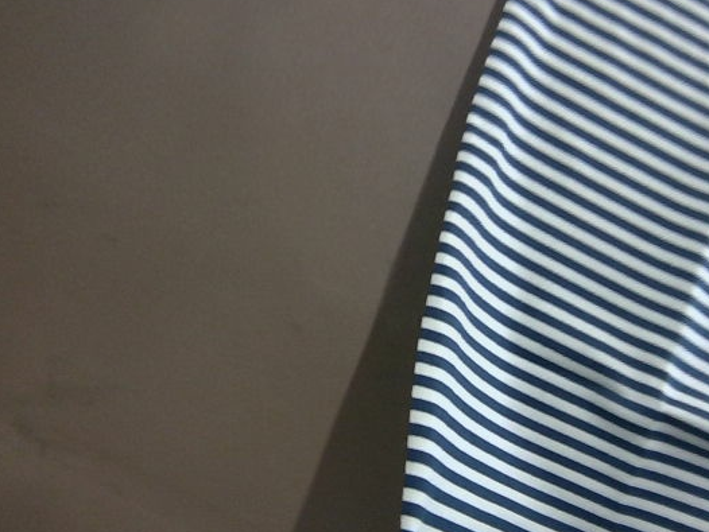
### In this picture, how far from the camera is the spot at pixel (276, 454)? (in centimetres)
It's roughly 19.0 cm from the lens.

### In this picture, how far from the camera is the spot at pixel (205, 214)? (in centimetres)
It's roughly 19.3 cm from the lens.

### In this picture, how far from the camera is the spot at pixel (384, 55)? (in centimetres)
It's roughly 19.6 cm from the lens.

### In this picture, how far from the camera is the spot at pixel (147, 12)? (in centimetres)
It's roughly 19.5 cm from the lens.

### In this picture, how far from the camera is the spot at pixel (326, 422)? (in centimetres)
It's roughly 19.1 cm from the lens.

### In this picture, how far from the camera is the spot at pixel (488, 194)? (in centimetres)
It's roughly 19.4 cm from the lens.

